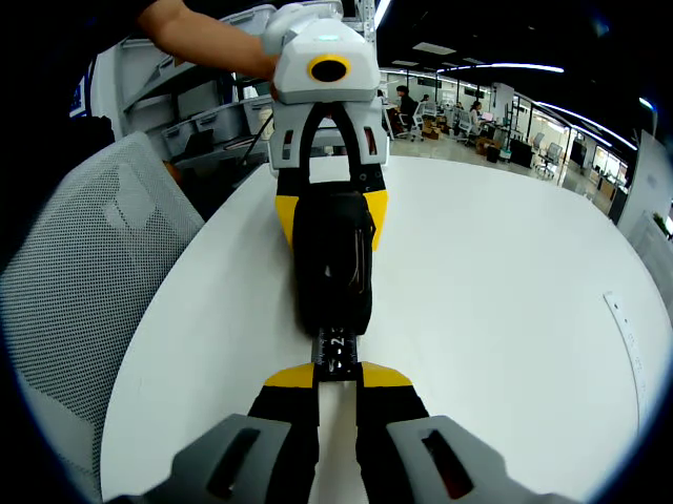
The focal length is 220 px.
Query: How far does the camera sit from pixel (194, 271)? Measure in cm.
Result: roughly 21 cm
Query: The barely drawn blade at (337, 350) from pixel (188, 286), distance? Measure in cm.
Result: roughly 17 cm
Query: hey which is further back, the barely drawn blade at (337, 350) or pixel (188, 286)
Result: pixel (188, 286)
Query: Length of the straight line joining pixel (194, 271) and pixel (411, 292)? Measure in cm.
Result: roughly 22 cm
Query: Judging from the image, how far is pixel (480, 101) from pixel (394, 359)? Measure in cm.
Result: roughly 629 cm
